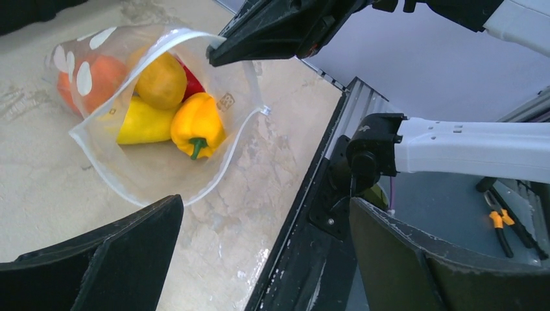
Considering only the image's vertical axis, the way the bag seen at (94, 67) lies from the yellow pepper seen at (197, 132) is up.
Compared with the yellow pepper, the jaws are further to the right in the image.
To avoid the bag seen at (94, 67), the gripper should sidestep right.
